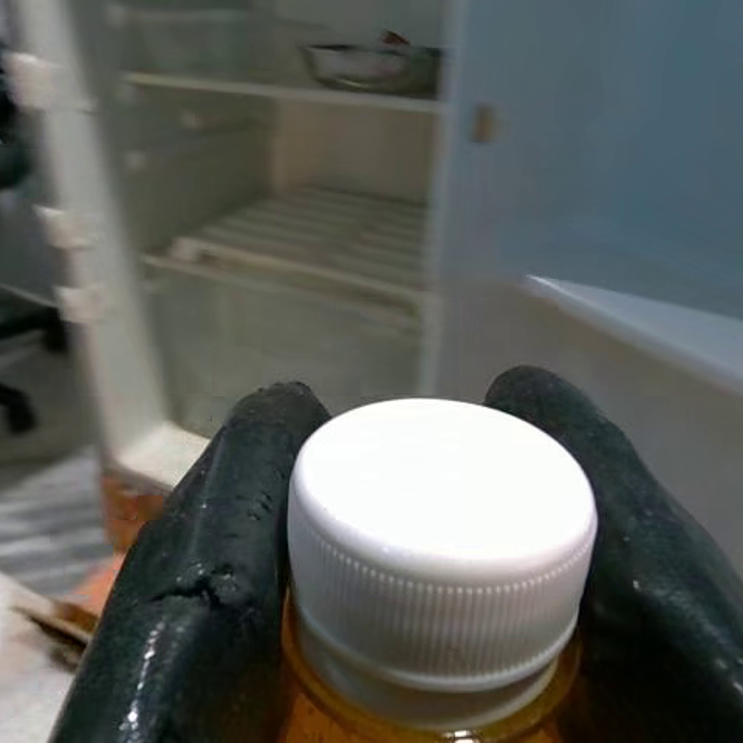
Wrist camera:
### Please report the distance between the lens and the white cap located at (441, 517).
The depth is 56mm.

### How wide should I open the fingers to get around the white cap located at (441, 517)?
Looks like 28mm.

